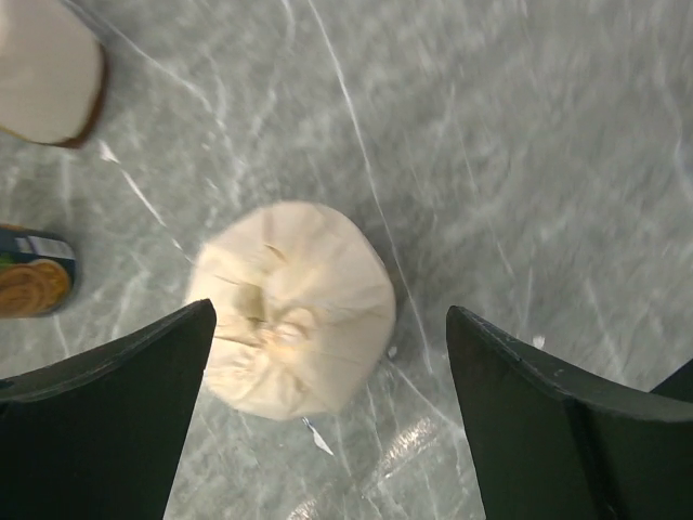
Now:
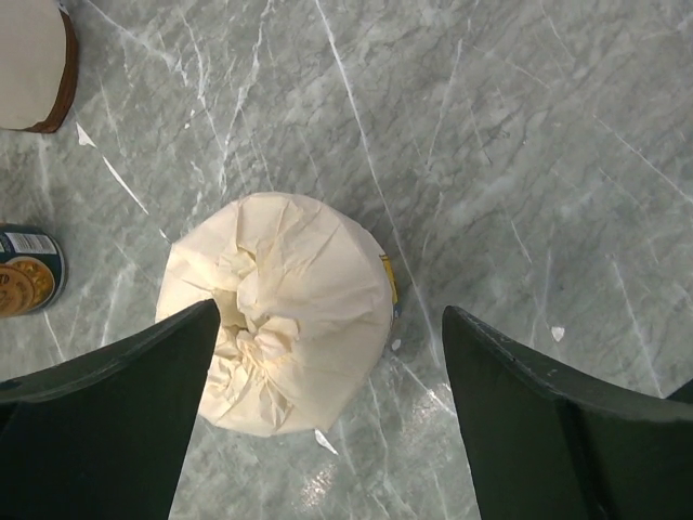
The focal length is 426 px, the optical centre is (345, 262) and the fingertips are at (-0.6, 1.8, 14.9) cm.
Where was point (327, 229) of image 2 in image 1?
[344, 233]
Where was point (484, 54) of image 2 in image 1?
[474, 97]
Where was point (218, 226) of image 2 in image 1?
[245, 229]
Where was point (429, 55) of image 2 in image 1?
[426, 96]
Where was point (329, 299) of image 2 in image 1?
[346, 292]
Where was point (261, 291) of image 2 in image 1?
[286, 284]
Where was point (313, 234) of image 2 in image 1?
[332, 237]
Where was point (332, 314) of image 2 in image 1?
[349, 305]
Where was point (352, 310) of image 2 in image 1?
[366, 302]
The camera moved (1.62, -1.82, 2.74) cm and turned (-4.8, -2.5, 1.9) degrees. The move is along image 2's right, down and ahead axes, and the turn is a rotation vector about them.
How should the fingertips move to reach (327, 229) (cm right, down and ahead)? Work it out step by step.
In image 1: (344, 233)
Lens distortion: small
Corrected for the turn = (344, 233) rotated by (4.8, 2.5, -1.9) degrees = (361, 197)
Parallax in x = 361 - 327 = 34 px
Pixels from centre = 361 - 345 = 16 px
Depth = (focal length * move right - pixels from centre * move ahead) / parallax = (426 * 1.62 - 16 * 2.74) / 34 = (690.12 - 43.84) / 34 = 646.28 / 34 = 19.0 cm
Right of the camera = (x - centre x) * depth / focal length = (327 - 345) * 19.0 / 426 = -0.8 cm
Down from the camera = (y - centre y) * depth / focal length = (229 - 262) * 19.0 / 426 = -1.5 cm
Offset = (right, down, depth) - fingertips = (-0.8, -1.5, 19.0) - (-0.6, 1.8, 14.9) = (-0.2, -3.3, 4.1) cm
Would the fingertips close on that exact spot? no
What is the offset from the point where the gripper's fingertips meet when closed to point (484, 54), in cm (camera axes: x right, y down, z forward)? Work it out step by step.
In image 1: (474, 97)
Lens distortion: small
Corrected for the turn = (474, 97) rotated by (4.8, 2.5, -1.9) degrees = (493, 47)
Parallax in x = 493 - 484 = 9 px, too small to triangulate
Depth by eye ≈ 28.8 cm
Right of the camera ≈ 9.6 cm
Down from the camera ≈ -14.2 cm
Offset = (right, down, depth) - fingertips = (9.6, -14.2, 28.8) - (-0.6, 1.8, 14.9) = (10.2, -16.0, 13.9) cm
Would the fingertips close on that exact spot? no
